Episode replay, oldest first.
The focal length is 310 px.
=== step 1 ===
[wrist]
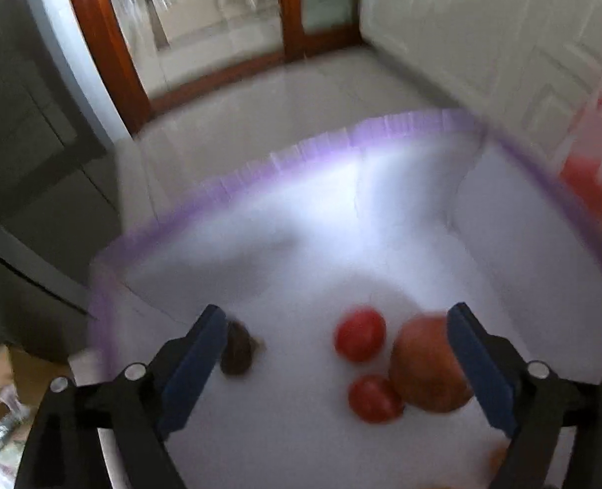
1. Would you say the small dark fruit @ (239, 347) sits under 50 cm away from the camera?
yes
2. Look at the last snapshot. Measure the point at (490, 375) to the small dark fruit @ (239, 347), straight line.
16.5 cm
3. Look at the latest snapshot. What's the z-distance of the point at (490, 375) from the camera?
6.8 cm
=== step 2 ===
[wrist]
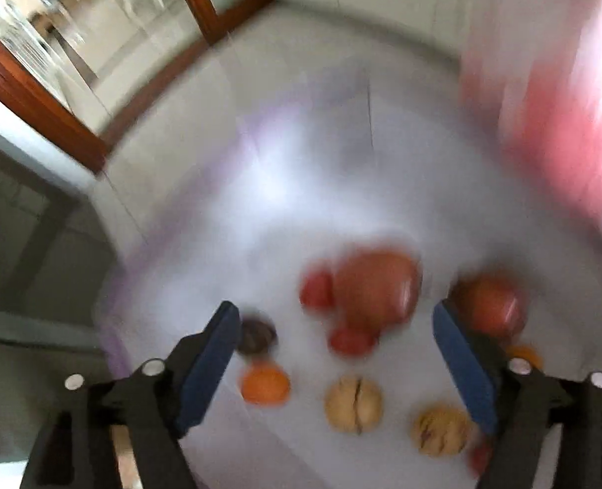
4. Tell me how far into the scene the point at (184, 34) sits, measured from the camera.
120.7 cm
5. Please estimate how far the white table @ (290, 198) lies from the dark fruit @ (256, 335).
11.4 cm
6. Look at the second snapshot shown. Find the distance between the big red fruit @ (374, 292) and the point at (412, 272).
3.0 cm
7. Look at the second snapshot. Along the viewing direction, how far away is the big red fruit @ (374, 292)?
18.2 cm
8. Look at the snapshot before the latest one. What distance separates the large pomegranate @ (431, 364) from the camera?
14.4 cm
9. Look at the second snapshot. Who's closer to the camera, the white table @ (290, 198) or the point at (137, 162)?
the white table @ (290, 198)
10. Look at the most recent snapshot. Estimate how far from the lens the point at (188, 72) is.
109.3 cm
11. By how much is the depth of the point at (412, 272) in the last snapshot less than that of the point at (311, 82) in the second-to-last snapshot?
92.2 cm
